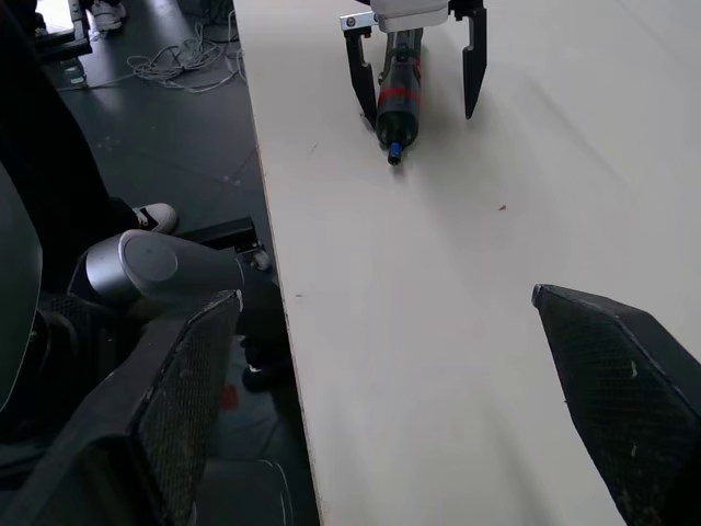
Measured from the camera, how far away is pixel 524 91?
396 mm

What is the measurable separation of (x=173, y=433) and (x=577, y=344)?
0.247ft

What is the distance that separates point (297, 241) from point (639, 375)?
267 mm

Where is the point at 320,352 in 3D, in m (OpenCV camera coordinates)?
(-0.015, 0.059, 0.270)

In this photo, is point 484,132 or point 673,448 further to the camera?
point 484,132

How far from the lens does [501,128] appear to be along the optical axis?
14.62 inches

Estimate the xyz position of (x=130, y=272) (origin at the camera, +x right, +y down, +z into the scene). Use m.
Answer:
(-0.201, 0.014, 0.405)

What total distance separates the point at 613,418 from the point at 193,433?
7.1 centimetres

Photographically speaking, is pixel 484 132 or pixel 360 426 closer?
pixel 360 426

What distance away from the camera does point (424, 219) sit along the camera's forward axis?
12.71 inches

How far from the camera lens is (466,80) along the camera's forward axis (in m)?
0.344

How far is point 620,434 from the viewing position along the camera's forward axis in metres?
0.071

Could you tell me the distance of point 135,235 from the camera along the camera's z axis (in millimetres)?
428

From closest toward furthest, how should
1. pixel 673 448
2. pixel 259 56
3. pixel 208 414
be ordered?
1. pixel 673 448
2. pixel 208 414
3. pixel 259 56

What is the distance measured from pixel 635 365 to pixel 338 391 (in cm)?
20.3

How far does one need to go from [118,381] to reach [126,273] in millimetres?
379

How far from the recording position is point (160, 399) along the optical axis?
0.063 m

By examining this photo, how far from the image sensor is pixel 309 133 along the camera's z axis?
381 millimetres

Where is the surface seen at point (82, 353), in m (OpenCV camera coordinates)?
(-0.198, 0.073, 0.325)

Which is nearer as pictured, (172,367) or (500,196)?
(172,367)

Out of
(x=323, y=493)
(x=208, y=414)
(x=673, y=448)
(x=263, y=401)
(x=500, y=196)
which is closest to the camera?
(x=673, y=448)

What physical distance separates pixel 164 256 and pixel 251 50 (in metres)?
0.233

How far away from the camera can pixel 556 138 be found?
363 millimetres
